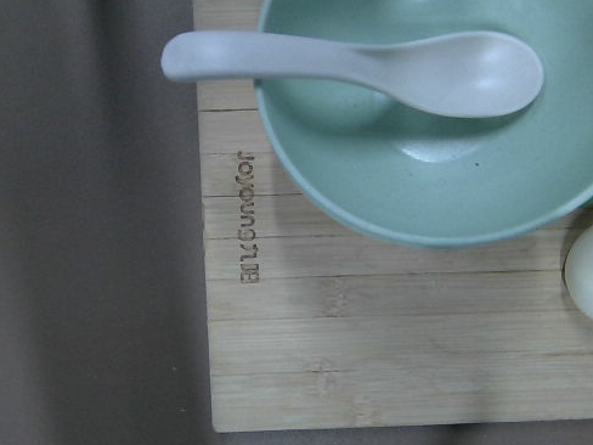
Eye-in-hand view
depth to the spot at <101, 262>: 316 millimeters
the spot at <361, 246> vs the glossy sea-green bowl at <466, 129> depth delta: 64 millimeters
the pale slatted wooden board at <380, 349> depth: 308 millimeters
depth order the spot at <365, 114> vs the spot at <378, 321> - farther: the spot at <378, 321>
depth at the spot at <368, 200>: 219 millimeters
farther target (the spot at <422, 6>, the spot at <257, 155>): the spot at <257, 155>
